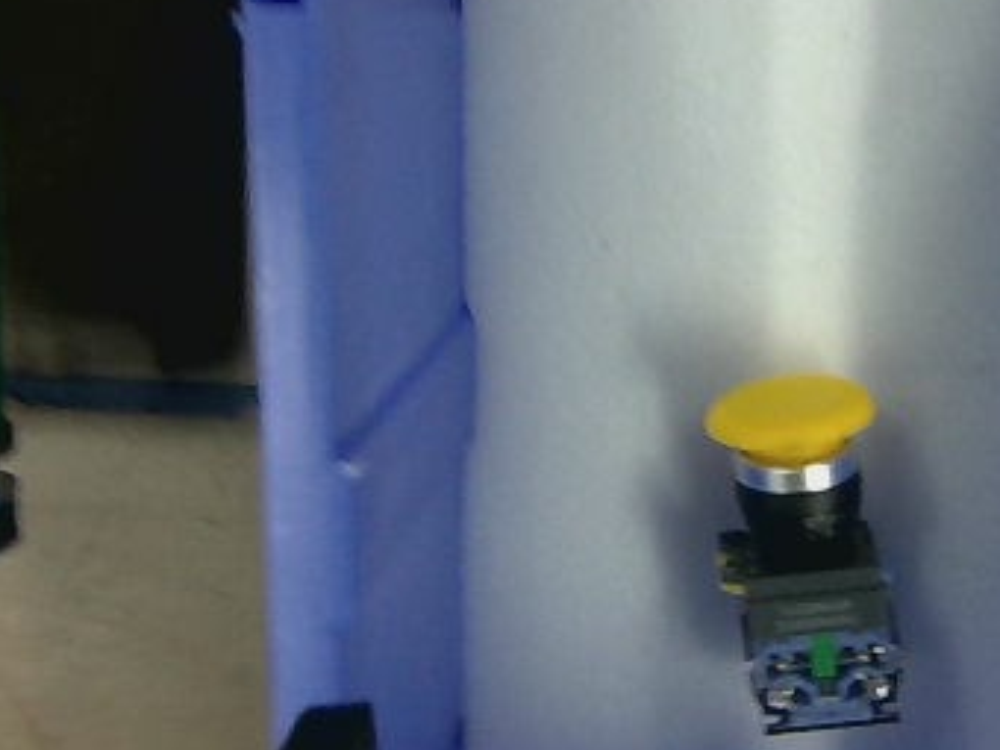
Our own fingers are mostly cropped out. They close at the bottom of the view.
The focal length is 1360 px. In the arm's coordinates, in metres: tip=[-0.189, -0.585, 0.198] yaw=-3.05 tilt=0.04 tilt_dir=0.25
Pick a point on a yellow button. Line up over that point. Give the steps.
Yellow button: pixel (786, 422)
Going straight down, the gripper lands at: (767, 401)
Offset right in the image ~ 0.005 m
Offset up in the image ~ -0.003 m
Image right, in the arm's axes = (cos(yaw), sin(yaw)) = (cos(-3.05), sin(-3.05)) = (-0.996, -0.091)
Image up, in the arm's axes = (-sin(yaw), cos(yaw)) = (0.091, -0.996)
Move = offset right * image right + offset up * image up = 0.005 * (-0.996, -0.091) + (-0.003) * (0.091, -0.996) = (-0.005, 0.003) m
Goal = tip + move = (-0.189, -0.585) + (-0.005, 0.003) = (-0.194, -0.582) m
Distance to move = sqrt((-0.005)**2 + 0.003**2) = 0.006 m
Lined up already (within 0.02 m)? 0.006 < 0.02, so yes
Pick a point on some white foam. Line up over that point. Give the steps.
White foam: pixel (839, 16)
Going straight down, the gripper lands at: (767, 401)
Offset right in the image ~ 0.020 m
Offset up in the image ~ 0.096 m
Image right, in the arm's axes = (cos(yaw), sin(yaw)) = (cos(-3.05), sin(-3.05)) = (-0.996, -0.091)
Image up, in the arm's axes = (-sin(yaw), cos(yaw)) = (0.091, -0.996)
Move = offset right * image right + offset up * image up = 0.020 * (-0.996, -0.091) + 0.096 * (0.091, -0.996) = (-0.011, -0.097) m
Goal = tip + move = (-0.189, -0.585) + (-0.011, -0.097) = (-0.200, -0.682) m
Distance to move = sqrt((-0.011)**2 + (-0.097)**2) = 0.098 m
Lined up already (within 0.02 m)? 0.098 >= 0.02, so no
